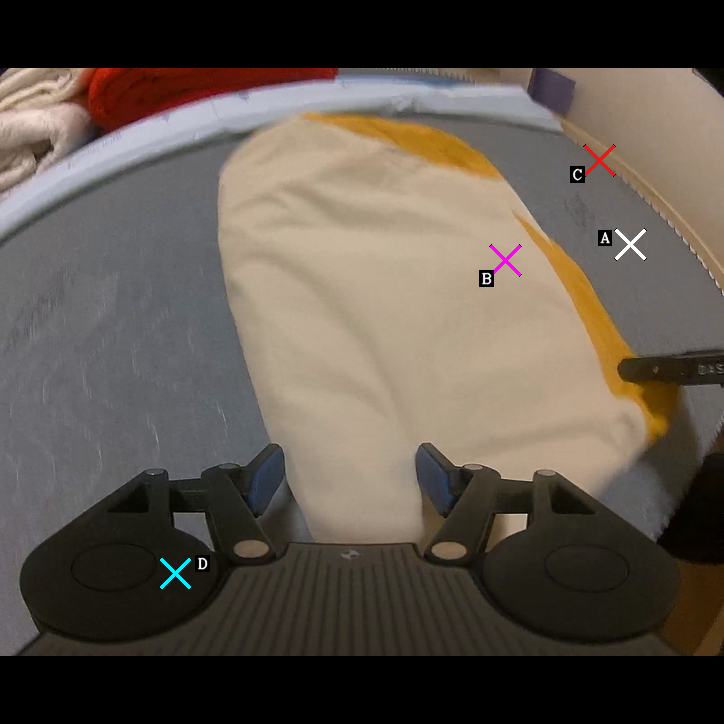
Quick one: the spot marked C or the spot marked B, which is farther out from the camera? spot marked C
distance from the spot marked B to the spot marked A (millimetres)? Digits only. 484
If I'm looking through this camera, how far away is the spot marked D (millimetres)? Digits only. 47
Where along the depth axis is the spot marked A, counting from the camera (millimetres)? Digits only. 422
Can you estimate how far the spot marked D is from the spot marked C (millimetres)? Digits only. 1201
